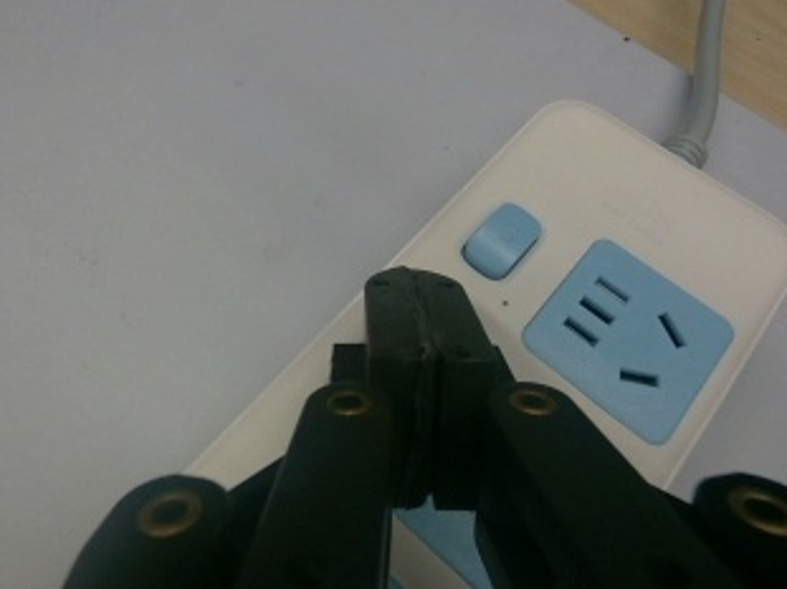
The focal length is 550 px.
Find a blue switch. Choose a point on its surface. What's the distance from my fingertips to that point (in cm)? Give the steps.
Where the fingertips would meet: at (404, 317), depth ≈ 11.2 cm
Blue switch: at (502, 238), depth ≈ 12.0 cm
Forward = object depth − fingertip depth = 12.0 − 11.2 = 0.8 cm
Right of the fingertips ≈ 2.2 cm
Down from the fingertips ≈ -1.7 cm
Distance = √(forward² + right² + down²) = √(0.8² + 2.2² + (-1.7)²) = 2.9 cm
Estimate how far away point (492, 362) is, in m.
0.074
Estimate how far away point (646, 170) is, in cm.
13.0
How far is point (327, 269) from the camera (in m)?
0.152
